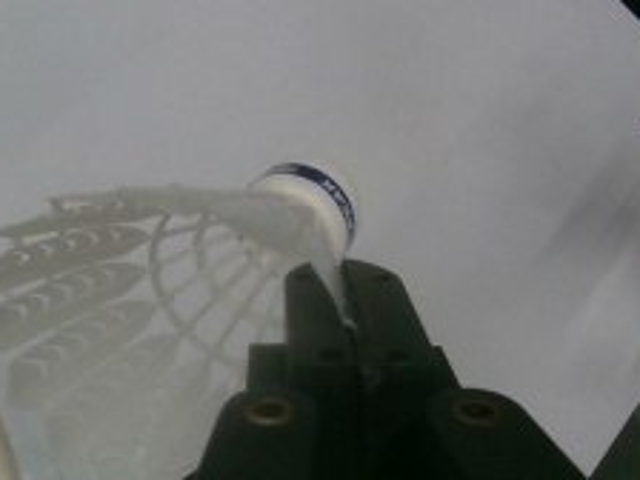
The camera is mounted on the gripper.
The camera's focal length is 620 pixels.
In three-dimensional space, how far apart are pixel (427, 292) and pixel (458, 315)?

2.5 cm

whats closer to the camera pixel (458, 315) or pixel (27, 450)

Pixel (27, 450)

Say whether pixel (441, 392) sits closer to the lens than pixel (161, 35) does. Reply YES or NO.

YES

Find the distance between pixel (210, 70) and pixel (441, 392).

35.6 cm

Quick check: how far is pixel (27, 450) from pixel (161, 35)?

25.8 cm

